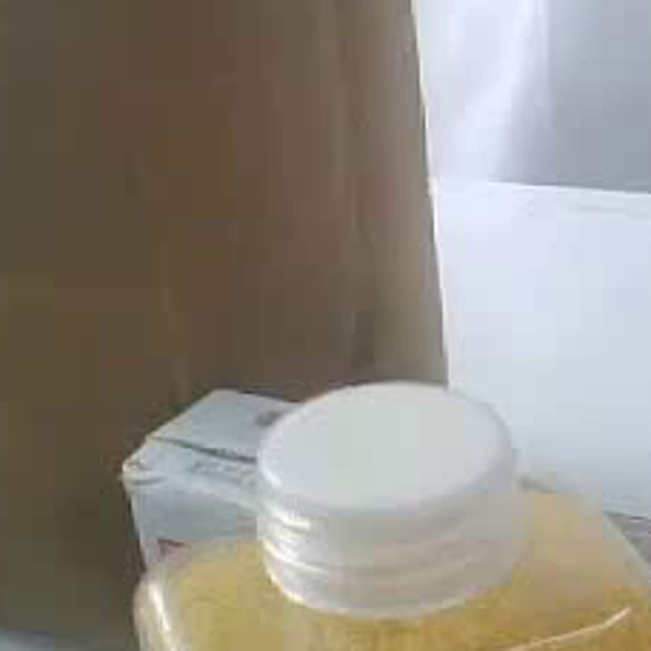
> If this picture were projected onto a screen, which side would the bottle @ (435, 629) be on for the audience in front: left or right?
Right.
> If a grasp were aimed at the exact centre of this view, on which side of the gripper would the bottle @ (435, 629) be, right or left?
Right.
